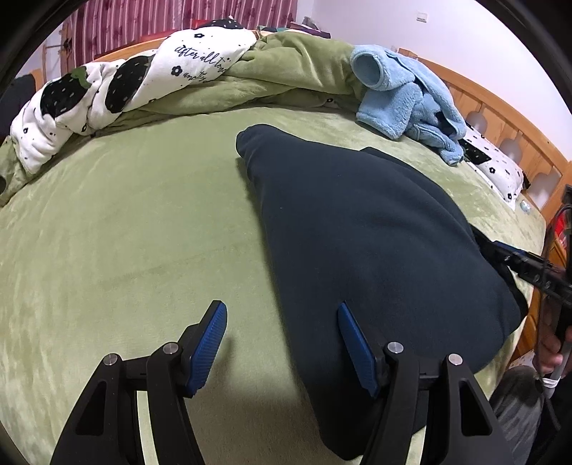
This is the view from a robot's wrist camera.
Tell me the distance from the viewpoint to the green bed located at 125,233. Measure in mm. 210 mm.
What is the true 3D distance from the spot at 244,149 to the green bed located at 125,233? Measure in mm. 183 mm.
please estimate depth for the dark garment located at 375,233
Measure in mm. 150 mm.
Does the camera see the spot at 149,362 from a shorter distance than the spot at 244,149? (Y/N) Y.
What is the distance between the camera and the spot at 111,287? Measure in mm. 168 mm.
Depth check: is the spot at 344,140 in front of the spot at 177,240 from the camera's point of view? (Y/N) N.
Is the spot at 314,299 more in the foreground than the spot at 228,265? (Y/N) Y.
